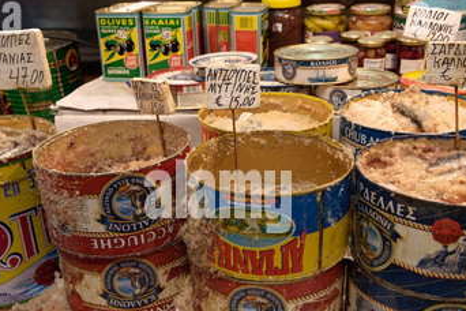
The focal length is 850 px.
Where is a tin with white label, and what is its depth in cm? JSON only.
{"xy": [316, 64], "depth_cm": 152.0}
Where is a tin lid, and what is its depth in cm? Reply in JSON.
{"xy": [316, 52], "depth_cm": 165.6}
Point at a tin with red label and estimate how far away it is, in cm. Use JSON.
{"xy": [111, 186], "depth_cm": 120.5}
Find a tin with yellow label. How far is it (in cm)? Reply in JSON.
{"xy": [274, 203], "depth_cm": 111.5}
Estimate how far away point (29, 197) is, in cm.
133.5
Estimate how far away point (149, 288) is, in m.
1.306
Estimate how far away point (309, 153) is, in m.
1.287
